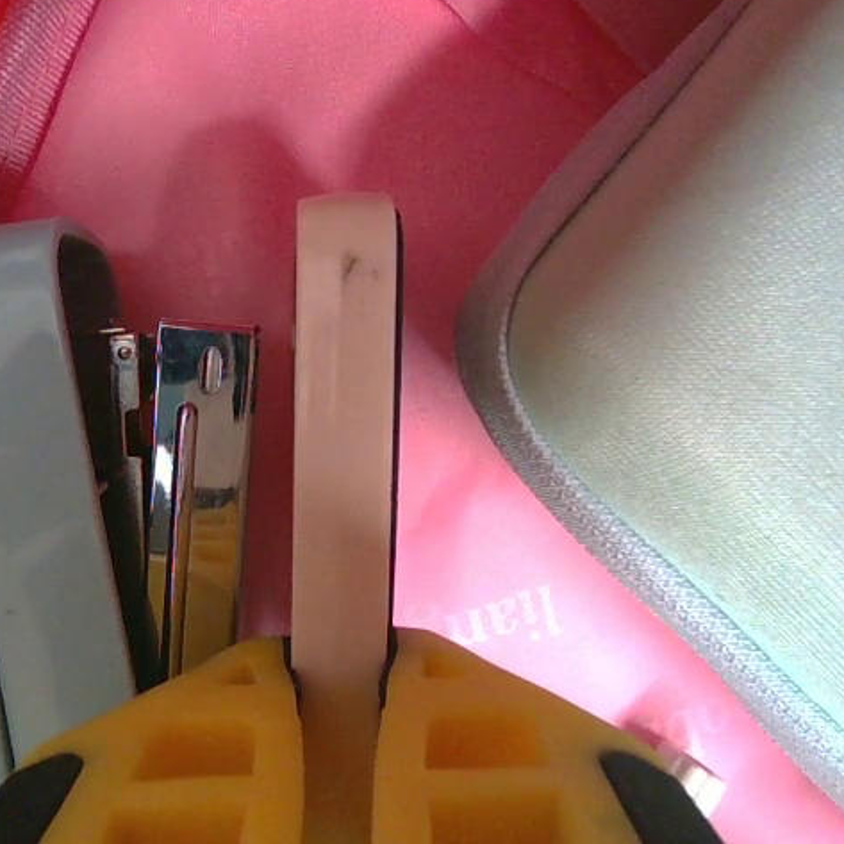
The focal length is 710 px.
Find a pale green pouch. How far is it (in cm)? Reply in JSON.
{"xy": [716, 345], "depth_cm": 7.8}
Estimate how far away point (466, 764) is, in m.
0.072
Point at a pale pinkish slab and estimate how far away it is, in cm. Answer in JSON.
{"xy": [343, 432], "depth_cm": 8.0}
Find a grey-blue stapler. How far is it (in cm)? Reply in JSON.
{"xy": [16, 523], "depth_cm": 8.9}
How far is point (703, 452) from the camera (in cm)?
7.9
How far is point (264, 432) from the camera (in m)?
0.123
